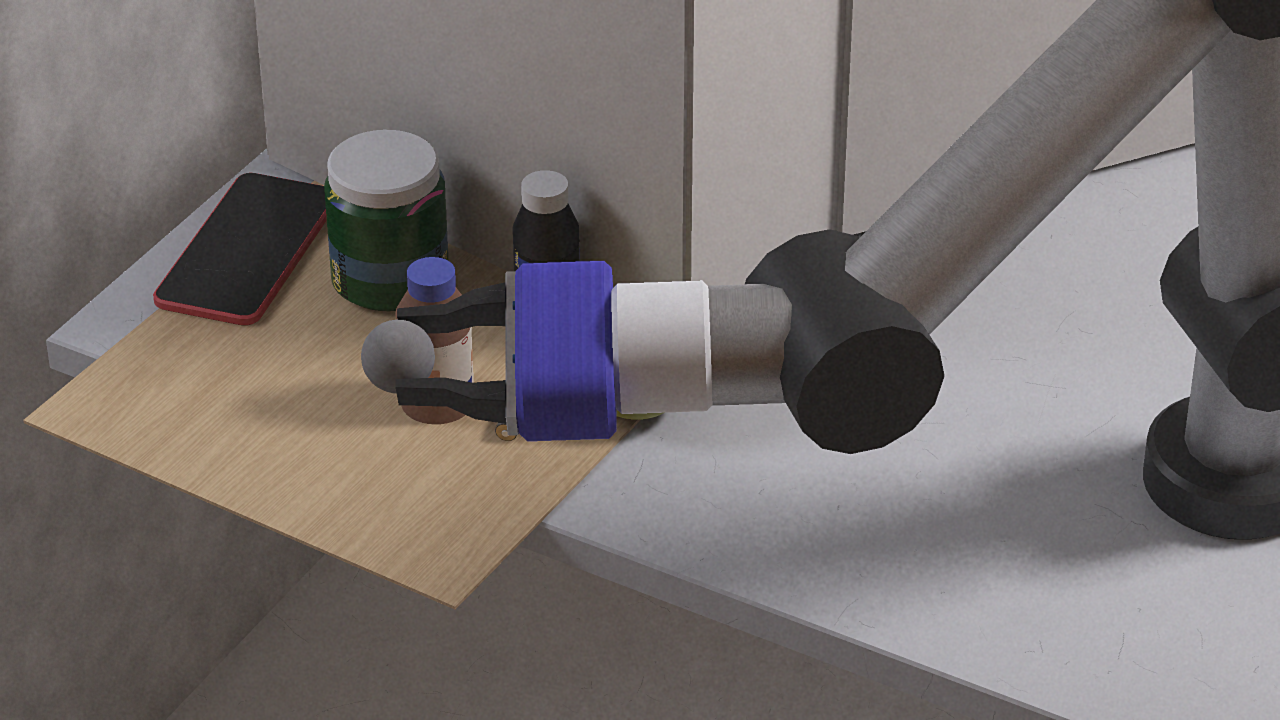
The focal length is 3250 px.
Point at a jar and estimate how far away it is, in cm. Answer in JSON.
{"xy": [383, 214], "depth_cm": 211.0}
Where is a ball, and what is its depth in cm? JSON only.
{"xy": [396, 354], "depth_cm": 173.2}
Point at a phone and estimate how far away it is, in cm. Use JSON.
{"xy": [244, 250], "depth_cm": 220.4}
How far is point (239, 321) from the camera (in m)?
2.149
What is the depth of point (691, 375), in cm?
171.8
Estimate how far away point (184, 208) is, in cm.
285.8
